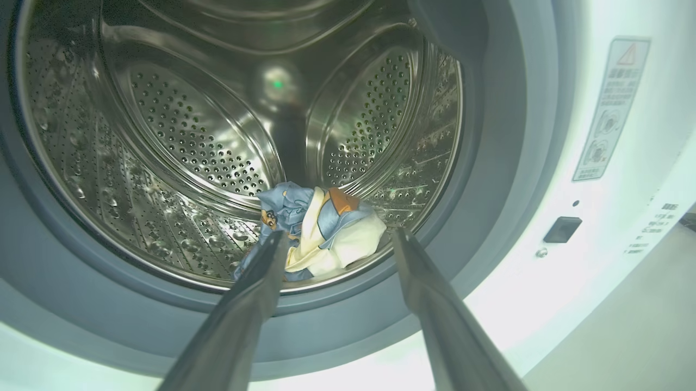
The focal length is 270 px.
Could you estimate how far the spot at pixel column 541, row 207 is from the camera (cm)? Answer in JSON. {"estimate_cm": 12.3}
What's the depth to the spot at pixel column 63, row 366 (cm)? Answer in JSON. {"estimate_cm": 14.1}
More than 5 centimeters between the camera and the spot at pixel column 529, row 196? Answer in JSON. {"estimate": true}
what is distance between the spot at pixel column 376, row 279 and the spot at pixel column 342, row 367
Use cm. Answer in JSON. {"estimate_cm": 7.4}
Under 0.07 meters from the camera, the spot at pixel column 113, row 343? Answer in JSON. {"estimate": false}
